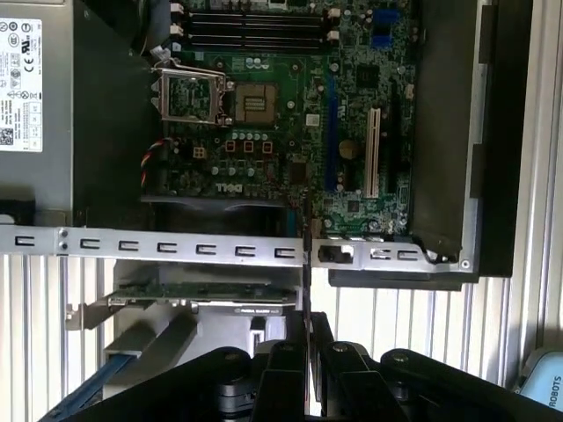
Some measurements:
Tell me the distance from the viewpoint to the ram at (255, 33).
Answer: 0.337 meters
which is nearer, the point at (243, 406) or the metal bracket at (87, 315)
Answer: the point at (243, 406)
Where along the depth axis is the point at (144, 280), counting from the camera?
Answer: 0.341 meters
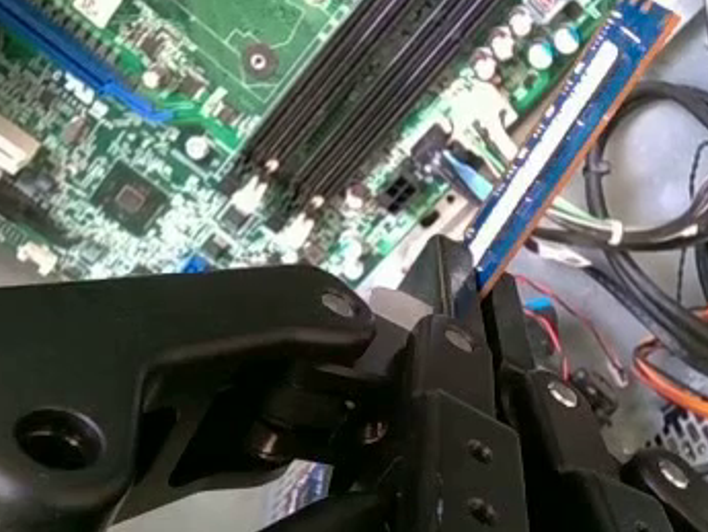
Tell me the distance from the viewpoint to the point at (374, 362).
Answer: 0.115 meters
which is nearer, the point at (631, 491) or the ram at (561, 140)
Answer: the point at (631, 491)
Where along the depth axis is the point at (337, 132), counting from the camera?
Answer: 0.289 meters
